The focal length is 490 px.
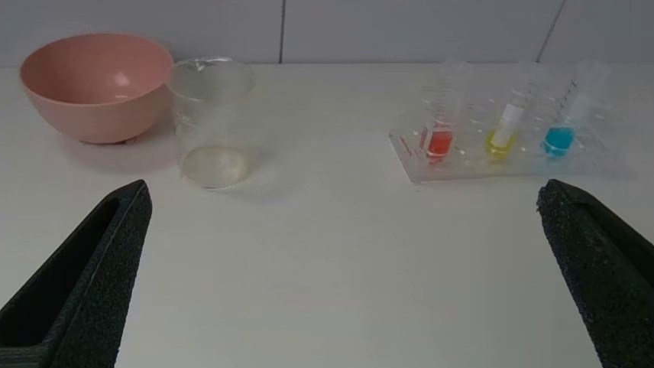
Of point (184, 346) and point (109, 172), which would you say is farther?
point (109, 172)

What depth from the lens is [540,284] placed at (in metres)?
0.440

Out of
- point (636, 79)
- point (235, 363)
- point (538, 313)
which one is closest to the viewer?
point (235, 363)

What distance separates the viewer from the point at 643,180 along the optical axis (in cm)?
56.3

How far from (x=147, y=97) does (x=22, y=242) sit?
0.171 meters

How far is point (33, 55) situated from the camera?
0.483 m

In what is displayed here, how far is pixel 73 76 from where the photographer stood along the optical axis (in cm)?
53.3

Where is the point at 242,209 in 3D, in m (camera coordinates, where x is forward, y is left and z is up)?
(0.468, 0.081, -0.024)

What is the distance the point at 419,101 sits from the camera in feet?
2.031

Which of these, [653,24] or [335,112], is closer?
[335,112]

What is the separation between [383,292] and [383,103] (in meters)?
0.280

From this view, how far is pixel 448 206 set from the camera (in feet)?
1.644

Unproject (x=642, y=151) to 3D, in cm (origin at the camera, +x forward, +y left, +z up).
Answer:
(60.4, -37.6, 3.8)

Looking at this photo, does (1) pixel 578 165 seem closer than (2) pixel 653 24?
Yes

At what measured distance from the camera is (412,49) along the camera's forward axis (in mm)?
721

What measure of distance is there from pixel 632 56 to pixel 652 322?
869 mm

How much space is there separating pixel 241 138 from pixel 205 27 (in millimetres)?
233

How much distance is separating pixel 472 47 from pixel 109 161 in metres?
0.526

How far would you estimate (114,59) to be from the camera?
556 mm

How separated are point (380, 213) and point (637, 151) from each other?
0.347 metres

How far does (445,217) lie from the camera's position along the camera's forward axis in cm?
49.0

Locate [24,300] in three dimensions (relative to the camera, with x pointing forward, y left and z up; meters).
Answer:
(0.078, 0.050, -0.019)

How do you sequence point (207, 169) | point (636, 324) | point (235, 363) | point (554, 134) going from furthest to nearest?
point (554, 134), point (207, 169), point (235, 363), point (636, 324)
